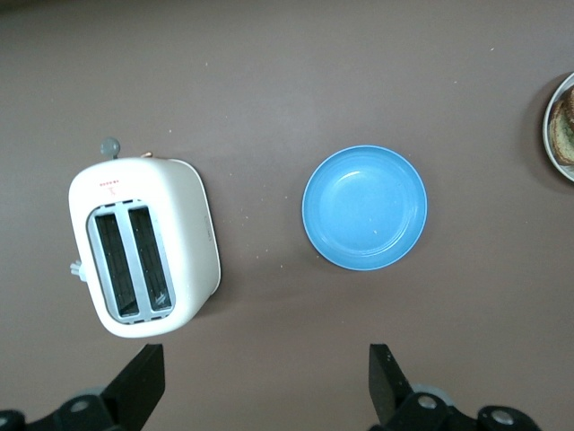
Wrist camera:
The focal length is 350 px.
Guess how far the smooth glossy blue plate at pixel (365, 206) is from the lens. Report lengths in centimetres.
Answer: 56.5 cm.
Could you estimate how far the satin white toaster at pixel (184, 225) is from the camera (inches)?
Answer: 17.0 in.
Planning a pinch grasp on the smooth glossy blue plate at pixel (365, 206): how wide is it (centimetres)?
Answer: 20.0 cm.
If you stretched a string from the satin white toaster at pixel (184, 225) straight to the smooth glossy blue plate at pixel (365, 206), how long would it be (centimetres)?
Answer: 28.8 cm.
